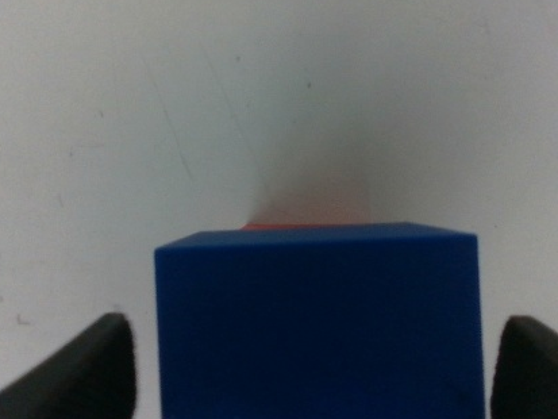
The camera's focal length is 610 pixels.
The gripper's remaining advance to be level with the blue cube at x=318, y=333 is 0.9 centimetres.
